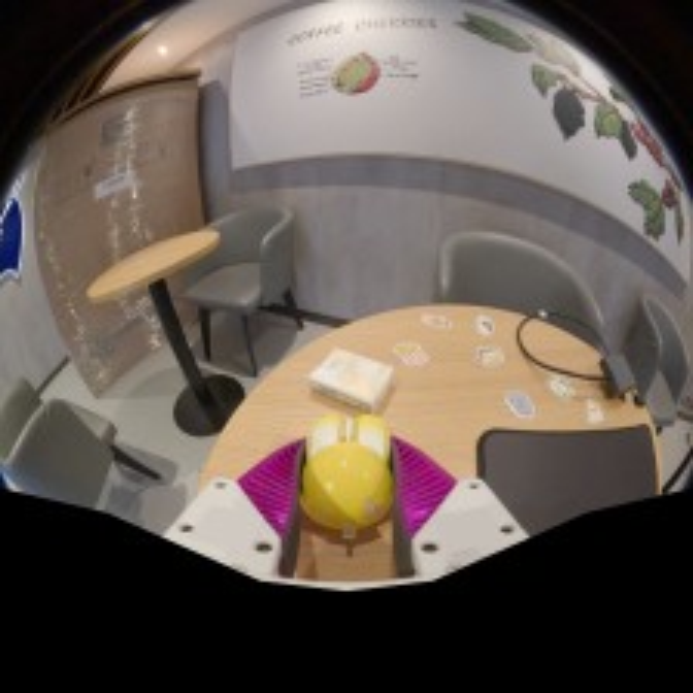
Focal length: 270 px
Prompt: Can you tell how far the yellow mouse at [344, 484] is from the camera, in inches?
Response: 4.6 in.

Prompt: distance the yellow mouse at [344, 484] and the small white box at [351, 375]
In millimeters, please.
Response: 131 mm.

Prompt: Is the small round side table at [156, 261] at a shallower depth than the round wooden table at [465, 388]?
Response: No.

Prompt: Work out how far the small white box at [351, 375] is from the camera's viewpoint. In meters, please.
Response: 0.241 m.

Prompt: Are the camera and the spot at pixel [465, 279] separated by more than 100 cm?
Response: No.

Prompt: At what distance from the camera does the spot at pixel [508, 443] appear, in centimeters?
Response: 18.9 cm.

